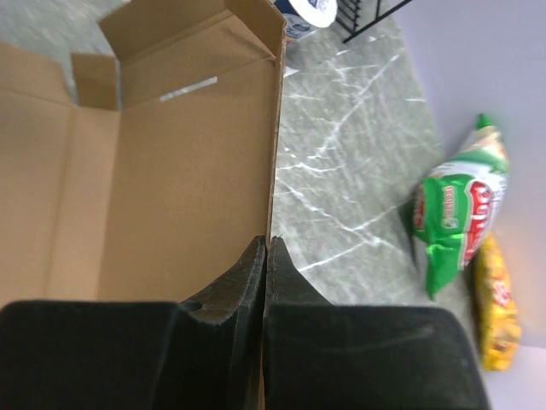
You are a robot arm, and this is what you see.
Q: Quick check: how far is the paper box near (x=133, y=201) from the cardboard strip near (x=95, y=77)? Give it in inches. Answer in JSON.
A: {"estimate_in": 3.3}
Q: I'm wondering whether the cardboard strip near (x=95, y=77) is less wide than 0.6 inches. Answer in JSON.
A: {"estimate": false}
Q: What is the direct line distance between the green chip bag near (x=459, y=198) and the yogurt cup near (x=305, y=16)? Give it in inches. Answer in JSON.
A: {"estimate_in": 10.6}
